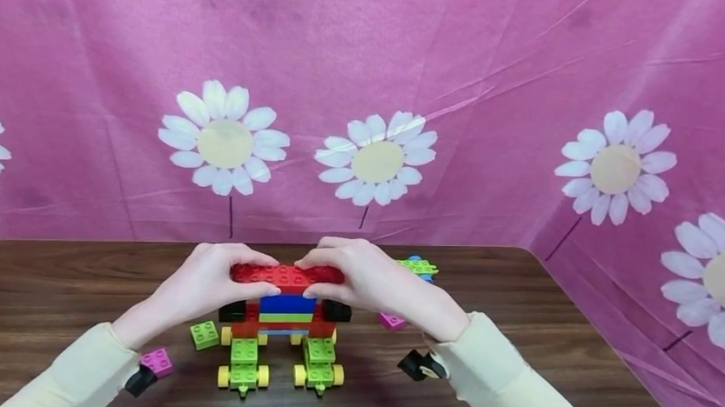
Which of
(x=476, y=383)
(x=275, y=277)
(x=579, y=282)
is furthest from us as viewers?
(x=579, y=282)

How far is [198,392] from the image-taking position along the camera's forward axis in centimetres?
45.4

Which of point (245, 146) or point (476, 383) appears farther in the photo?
point (245, 146)

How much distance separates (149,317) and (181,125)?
0.303 metres

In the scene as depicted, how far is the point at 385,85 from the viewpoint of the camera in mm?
538

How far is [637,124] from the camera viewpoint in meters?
0.662

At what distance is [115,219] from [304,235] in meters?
0.322

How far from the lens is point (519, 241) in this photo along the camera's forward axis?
84.6cm

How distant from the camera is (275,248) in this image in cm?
73.7

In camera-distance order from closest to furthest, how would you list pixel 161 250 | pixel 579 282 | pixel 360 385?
1. pixel 360 385
2. pixel 161 250
3. pixel 579 282

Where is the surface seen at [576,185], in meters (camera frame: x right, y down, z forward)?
(0.351, -0.030, 0.754)

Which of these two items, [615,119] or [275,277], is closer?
[275,277]

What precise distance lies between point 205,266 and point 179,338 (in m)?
0.223

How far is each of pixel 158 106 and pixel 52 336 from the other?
0.373m

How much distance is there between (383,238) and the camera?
0.765 meters

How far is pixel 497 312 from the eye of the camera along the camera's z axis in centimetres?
69.8

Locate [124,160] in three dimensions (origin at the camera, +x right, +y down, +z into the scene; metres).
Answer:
(-0.346, -0.071, 0.539)

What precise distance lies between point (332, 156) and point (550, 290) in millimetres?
476

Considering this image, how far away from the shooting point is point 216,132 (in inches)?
21.06

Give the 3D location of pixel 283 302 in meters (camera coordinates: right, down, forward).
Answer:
(-0.088, 0.123, 0.435)

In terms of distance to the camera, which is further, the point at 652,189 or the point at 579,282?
the point at 579,282

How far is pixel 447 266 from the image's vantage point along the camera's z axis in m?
0.773

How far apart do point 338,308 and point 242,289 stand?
140 millimetres
